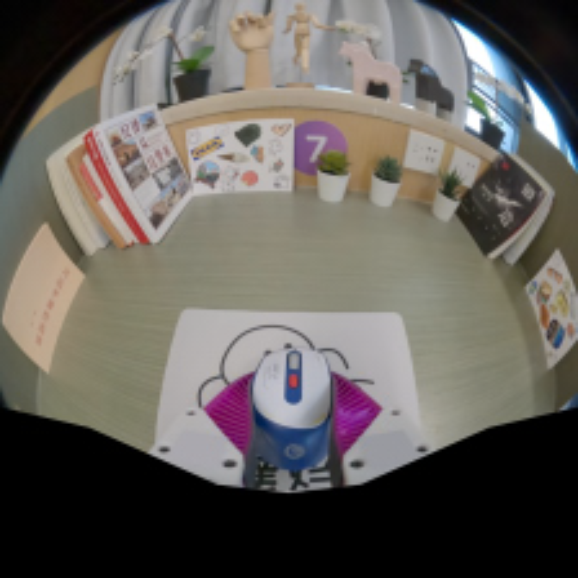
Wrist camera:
Query: What's the camera-distance offset of the surface at (370, 194) beyond the surface at (465, 362)? Round it. Write numbers in words.
Result: Twenty centimetres
Query: Which has more distance from the camera: the surface at (163, 398) or the surface at (316, 148)?
Result: The surface at (316, 148)
Query: Range to the surface at (156, 256)? Round it. Write numbers in words.
Result: Thirty-one centimetres
